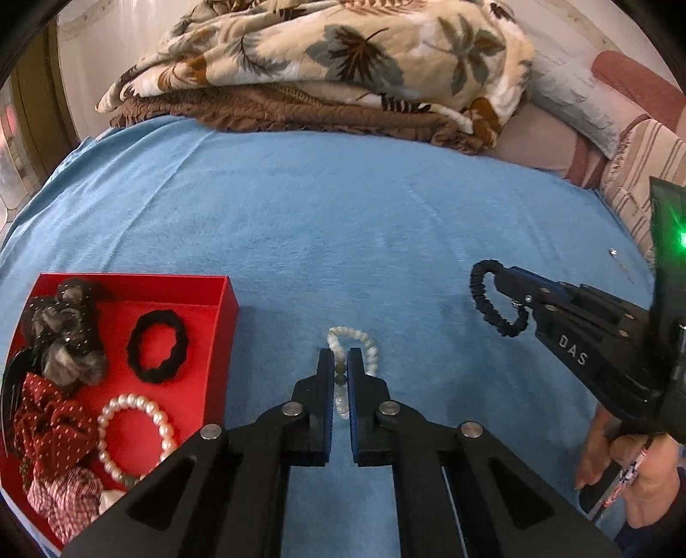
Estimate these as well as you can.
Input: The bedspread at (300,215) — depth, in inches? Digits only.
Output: 9.7
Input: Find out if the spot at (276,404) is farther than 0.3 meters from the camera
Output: no
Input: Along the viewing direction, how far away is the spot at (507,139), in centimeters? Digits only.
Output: 39.6
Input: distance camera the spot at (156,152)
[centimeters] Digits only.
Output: 31.4
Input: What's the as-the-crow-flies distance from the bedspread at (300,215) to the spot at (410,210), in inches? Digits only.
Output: 4.6
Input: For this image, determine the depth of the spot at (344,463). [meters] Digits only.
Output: 0.131
